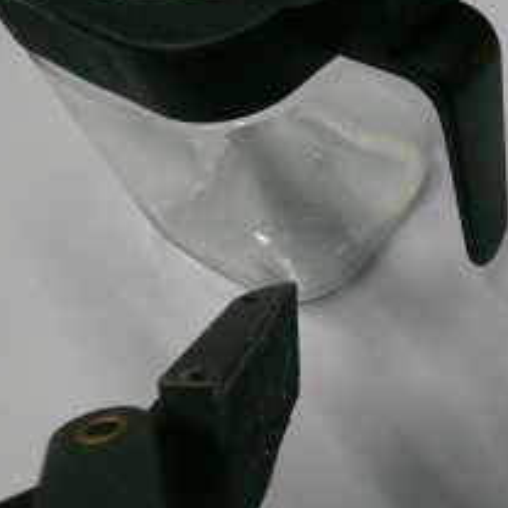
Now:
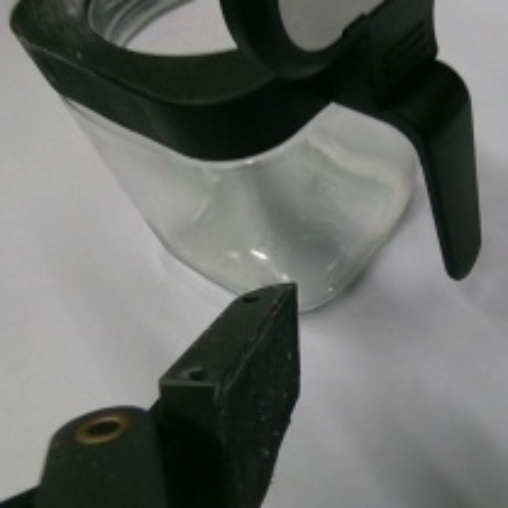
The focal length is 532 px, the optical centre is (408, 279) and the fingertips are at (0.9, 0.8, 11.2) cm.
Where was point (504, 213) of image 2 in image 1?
out of view
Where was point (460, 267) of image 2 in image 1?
[483, 251]
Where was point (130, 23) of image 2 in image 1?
out of view
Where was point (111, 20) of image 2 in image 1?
out of view
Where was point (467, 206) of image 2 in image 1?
[493, 181]
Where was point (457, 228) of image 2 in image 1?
[482, 205]
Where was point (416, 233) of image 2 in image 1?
[433, 214]
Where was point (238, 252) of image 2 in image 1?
[236, 234]
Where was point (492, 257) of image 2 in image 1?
out of view
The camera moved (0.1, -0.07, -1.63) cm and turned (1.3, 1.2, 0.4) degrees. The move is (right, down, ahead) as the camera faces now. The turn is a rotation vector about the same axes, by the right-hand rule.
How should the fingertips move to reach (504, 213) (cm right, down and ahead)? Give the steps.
In image 1: out of view, so can't triangulate
Depth by eye ≈ 17.6 cm
Right of the camera = (x − centre x) × depth / focal length = (504 − 408) × 17.6 / 532 = 3.2 cm
Down from the camera = (y − centre y) × depth / focal length = (213 − 279) × 17.6 / 532 = -2.2 cm
Offset = (right, down, depth) − fingertips = (3.2, -2.2, 17.6) − (0.9, 0.8, 11.2) = (2.3, -3.0, 6.4) cm
Between the fingers? no
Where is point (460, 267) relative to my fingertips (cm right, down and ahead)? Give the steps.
In image 1: (483, 251)
Lens distortion: small
With the camera's turn undone = (483, 251) rotated by (-1.3, -1.2, -0.4) degrees = (471, 263)
Disparity in x = 471 − 460 = 11 px
Pixels from centre = 471 − 408 = 63 px
Depth = (focal length × move right − pixels from centre × move ahead) / disparity = (532 × 0.1 − 63 × (-1.63)) / 11 = (53.2 − (-102.69)) / 11 = 155.89 / 11 = 14.2 cm
Right of the camera = (x − centre x) × depth / focal length = (460 − 408) × 14.2 / 532 = 1.4 cm
Down from the camera = (y − centre y) × depth / focal length = (267 − 279) × 14.2 / 532 = -0.3 cm
Offset = (right, down, depth) − fingertips = (1.4, -0.3, 14.2) − (0.9, 0.8, 11.2) = (0.5, -1.1, 3.0) cm
Between the fingers? no
